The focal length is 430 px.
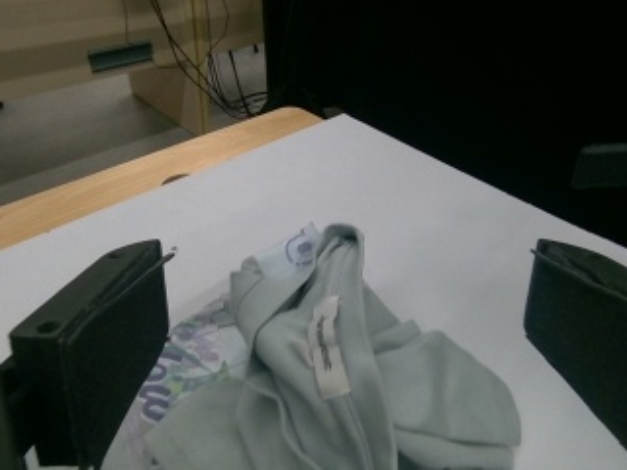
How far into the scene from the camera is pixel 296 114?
2.033ft

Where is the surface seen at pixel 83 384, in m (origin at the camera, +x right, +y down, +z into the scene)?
(-0.035, 0.022, 0.062)

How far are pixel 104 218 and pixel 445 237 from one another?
32.0 centimetres

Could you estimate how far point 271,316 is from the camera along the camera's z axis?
0.714 ft

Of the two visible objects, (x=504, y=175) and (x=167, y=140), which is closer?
(x=504, y=175)

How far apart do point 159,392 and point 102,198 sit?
259 millimetres

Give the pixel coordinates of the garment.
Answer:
[394, 392]

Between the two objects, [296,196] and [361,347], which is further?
[296,196]

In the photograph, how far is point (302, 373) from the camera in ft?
0.653

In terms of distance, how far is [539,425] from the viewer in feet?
0.887

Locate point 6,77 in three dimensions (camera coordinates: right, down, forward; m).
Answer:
(-0.843, -0.434, 1.134)

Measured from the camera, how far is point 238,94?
1.927 m

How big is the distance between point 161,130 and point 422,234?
1.539 meters

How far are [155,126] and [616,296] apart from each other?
72.79 inches

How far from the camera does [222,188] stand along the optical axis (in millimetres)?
438

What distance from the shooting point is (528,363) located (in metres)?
0.305

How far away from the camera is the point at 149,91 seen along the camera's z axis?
70.14 inches

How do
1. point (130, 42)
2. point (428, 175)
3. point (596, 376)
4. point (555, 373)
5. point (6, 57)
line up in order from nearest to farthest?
point (596, 376) → point (555, 373) → point (428, 175) → point (6, 57) → point (130, 42)
